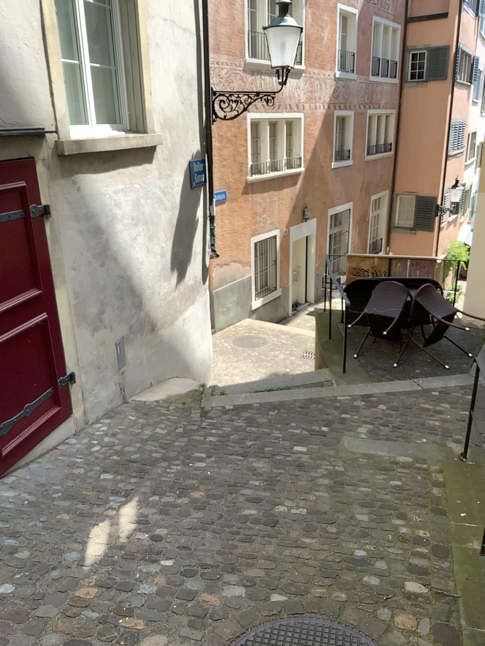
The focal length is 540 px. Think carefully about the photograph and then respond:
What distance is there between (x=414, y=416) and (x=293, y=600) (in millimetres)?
2910

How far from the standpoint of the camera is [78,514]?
3115 millimetres

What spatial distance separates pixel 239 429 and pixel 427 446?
151 cm

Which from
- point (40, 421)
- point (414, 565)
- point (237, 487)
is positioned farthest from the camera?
point (40, 421)

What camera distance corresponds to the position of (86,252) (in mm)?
4203

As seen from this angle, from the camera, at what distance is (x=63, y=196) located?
152 inches

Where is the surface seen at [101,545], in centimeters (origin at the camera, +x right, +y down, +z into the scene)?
(-74, 117, 282)

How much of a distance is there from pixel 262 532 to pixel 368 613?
765mm

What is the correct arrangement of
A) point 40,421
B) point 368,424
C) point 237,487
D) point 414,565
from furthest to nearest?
1. point 368,424
2. point 40,421
3. point 237,487
4. point 414,565

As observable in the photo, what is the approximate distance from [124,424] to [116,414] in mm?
237

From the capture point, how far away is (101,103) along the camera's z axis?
15.0ft

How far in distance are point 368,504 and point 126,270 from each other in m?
2.84

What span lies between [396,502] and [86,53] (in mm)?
4111

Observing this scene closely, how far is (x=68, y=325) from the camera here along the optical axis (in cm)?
400

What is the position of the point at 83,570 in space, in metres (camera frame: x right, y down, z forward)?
(-0.77, 1.20, 2.61)

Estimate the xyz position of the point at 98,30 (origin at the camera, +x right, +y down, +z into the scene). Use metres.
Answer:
(-1.21, -2.42, 4.50)

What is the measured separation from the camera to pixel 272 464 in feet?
12.7

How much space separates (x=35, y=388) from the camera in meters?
3.75

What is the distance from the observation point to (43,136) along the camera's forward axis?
3604mm

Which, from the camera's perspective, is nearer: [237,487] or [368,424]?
[237,487]

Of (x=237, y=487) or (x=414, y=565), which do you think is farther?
(x=237, y=487)

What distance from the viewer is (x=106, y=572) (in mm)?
2590
